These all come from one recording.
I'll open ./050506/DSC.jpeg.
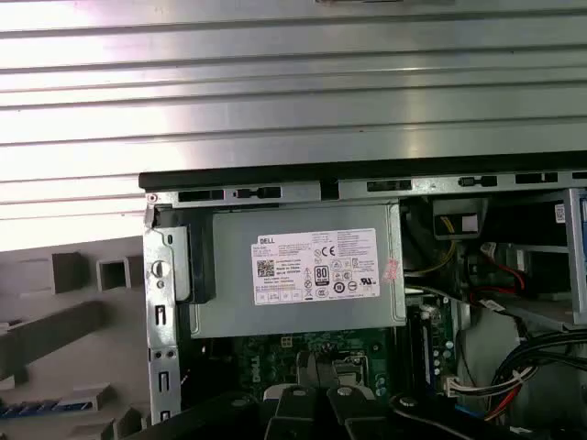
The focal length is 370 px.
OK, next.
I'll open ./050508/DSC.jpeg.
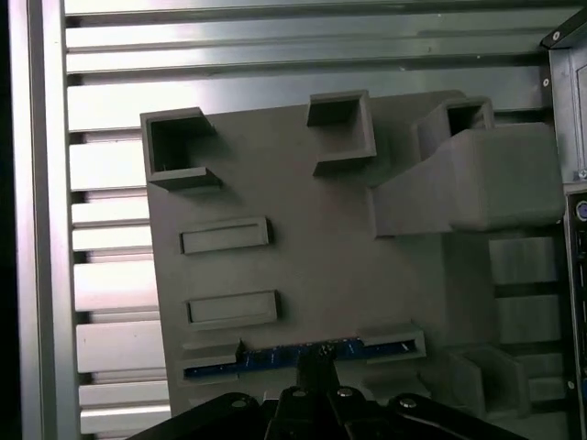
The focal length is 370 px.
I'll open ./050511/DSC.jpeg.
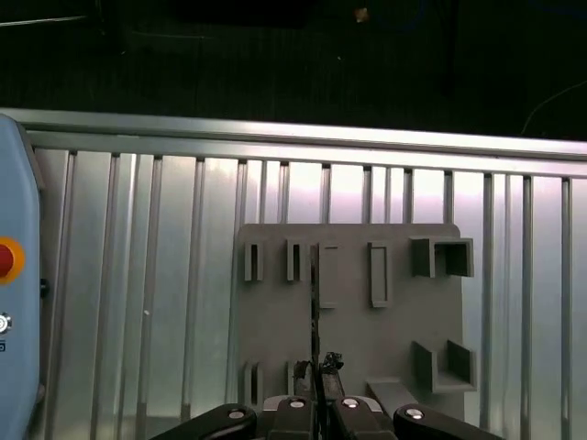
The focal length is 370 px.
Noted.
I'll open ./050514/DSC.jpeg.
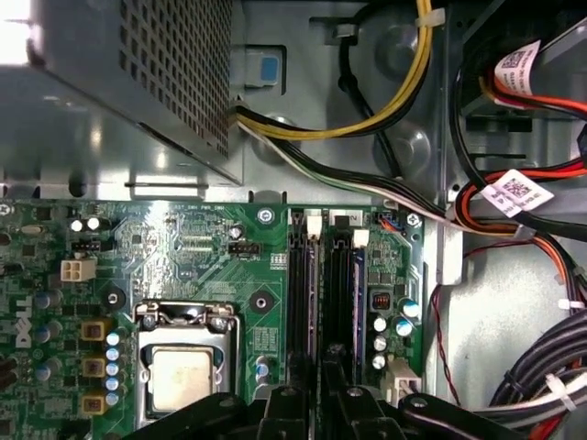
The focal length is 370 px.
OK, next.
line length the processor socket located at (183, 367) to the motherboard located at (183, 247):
6 cm.
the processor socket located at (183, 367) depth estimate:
18 cm.
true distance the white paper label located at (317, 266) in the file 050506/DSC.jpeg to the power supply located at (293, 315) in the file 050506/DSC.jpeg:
3 cm.
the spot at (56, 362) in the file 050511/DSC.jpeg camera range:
33 cm.
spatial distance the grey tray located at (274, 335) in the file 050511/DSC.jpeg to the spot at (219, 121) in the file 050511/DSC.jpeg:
20 cm.
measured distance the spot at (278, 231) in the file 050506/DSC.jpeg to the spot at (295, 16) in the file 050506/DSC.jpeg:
28 cm.
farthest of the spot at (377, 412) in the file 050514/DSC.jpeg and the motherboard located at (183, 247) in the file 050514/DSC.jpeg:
The motherboard located at (183, 247) in the file 050514/DSC.jpeg.
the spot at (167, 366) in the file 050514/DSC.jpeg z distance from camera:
18 cm.
